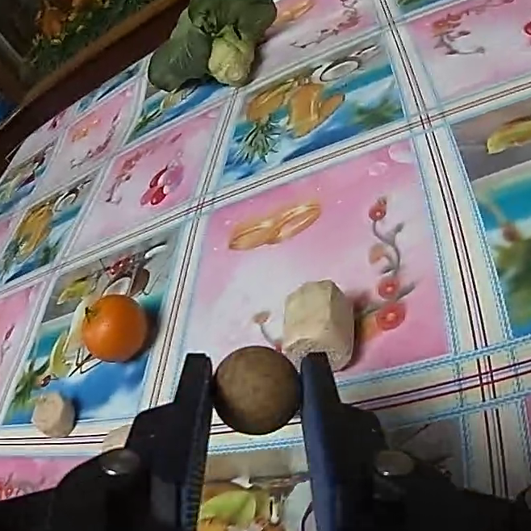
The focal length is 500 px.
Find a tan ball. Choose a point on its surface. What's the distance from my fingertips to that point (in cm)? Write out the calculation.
Where the fingertips would meet: at (255, 383), depth ≈ 12.9 cm
Tan ball: at (259, 392), depth ≈ 11.2 cm
Forward = object depth - fingertip depth = 11.2 - 12.9 = -1.7 cm
Right of the fingertips ≈ 0.1 cm
Down from the fingertips ≈ -0.3 cm
Distance = √(forward² + right² + down²) = √((-1.7)² + 0.1² + (-0.3)²) = 1.7 cm
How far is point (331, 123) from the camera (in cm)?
29.8
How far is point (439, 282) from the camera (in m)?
0.18
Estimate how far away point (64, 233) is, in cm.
41.8
